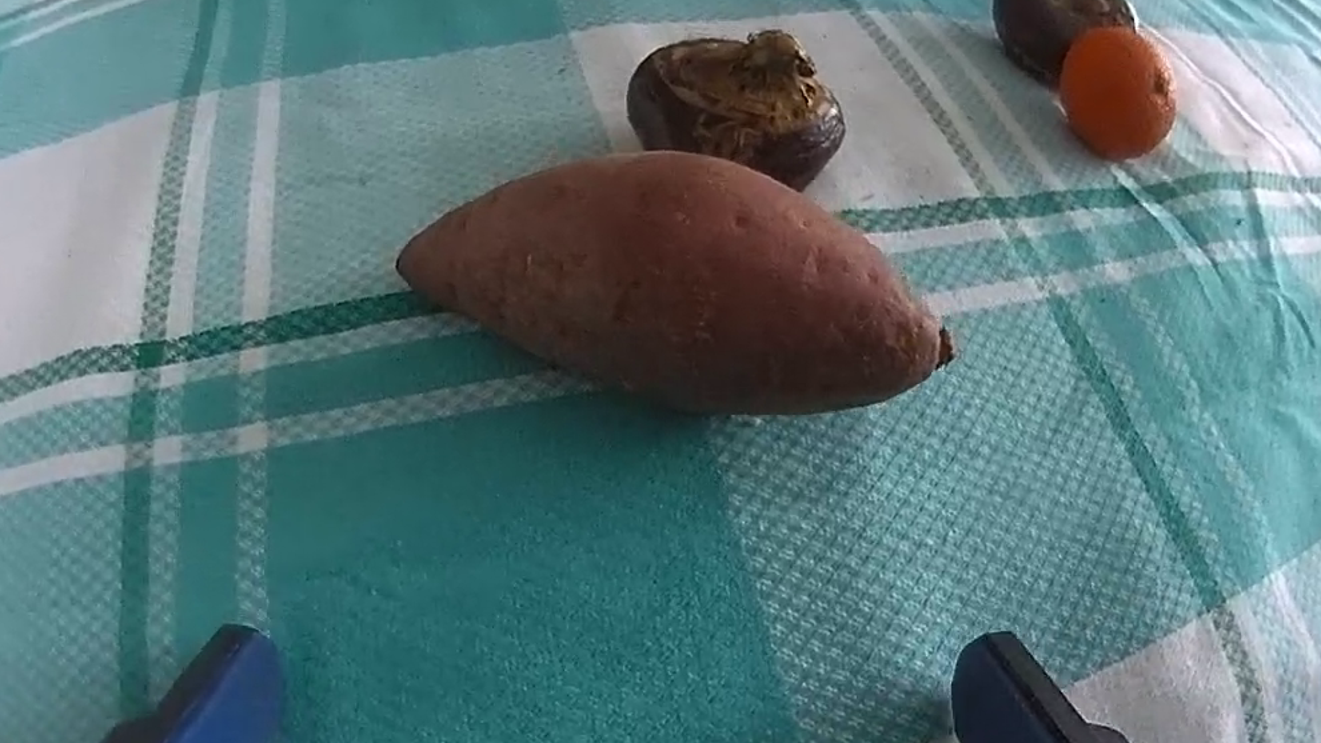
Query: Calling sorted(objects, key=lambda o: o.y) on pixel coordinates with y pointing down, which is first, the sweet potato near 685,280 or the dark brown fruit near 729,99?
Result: the dark brown fruit
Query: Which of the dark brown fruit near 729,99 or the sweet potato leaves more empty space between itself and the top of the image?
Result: the sweet potato
